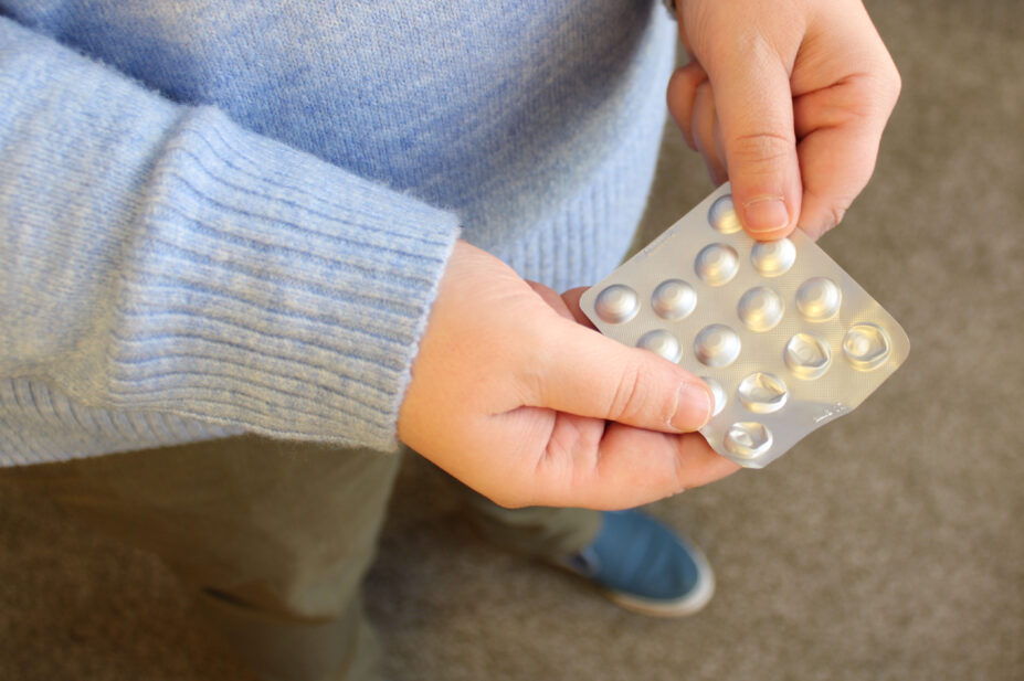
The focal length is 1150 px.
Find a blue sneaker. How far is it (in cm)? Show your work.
Pixel: (645, 566)
Edges: (587, 546), (714, 593)
Apparent size = √((714 − 587)² + (593 − 546)²) = 135 px
True size ≈ 10.0 cm
Depth = focal length × true size / apparent size = 1150 × 10.0 / 135 = 85.2 cm
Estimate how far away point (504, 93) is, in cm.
48.8
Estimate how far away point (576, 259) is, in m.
0.573
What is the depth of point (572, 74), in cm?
51.0
